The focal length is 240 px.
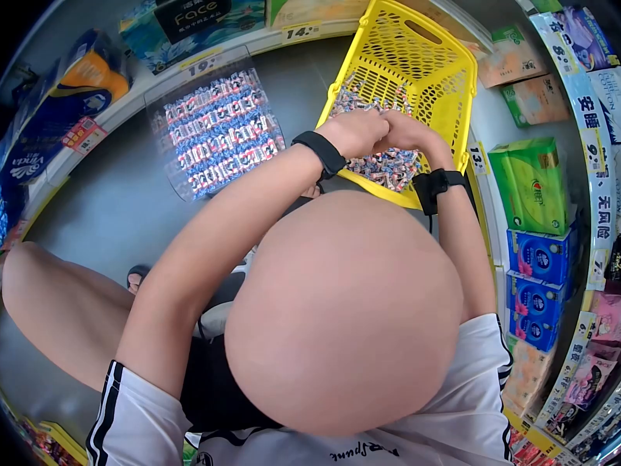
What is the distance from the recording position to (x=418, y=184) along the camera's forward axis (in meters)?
0.359

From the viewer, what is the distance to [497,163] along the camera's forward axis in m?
0.504

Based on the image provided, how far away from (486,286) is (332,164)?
244 mm

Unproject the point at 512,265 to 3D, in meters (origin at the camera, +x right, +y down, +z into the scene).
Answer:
(0.707, 0.106, 0.610)

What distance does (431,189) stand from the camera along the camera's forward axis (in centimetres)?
32.3

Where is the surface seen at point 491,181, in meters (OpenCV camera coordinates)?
(0.532, -0.162, 0.545)

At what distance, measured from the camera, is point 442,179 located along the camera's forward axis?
0.290 metres

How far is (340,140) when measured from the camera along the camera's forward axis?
0.253 m

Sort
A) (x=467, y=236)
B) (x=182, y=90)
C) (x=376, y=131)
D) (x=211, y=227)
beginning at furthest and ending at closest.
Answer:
(x=182, y=90) > (x=376, y=131) > (x=467, y=236) > (x=211, y=227)

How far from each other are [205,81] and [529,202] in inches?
36.36

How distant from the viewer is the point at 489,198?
56.4 centimetres

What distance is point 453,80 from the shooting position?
1.474ft

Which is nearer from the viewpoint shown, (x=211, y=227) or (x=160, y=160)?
(x=211, y=227)

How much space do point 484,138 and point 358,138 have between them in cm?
53.6

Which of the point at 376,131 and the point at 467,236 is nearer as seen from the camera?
the point at 467,236

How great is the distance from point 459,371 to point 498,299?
27.32 inches

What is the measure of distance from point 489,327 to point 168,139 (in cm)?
70.9

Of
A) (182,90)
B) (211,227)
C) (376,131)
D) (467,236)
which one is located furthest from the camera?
(182,90)

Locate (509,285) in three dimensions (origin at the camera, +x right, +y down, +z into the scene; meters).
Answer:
(0.689, 0.176, 0.603)

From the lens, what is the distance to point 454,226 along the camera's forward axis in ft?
0.898

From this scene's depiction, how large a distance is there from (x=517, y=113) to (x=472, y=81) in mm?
354

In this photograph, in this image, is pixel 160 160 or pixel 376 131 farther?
pixel 160 160

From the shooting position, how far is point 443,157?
0.976 ft
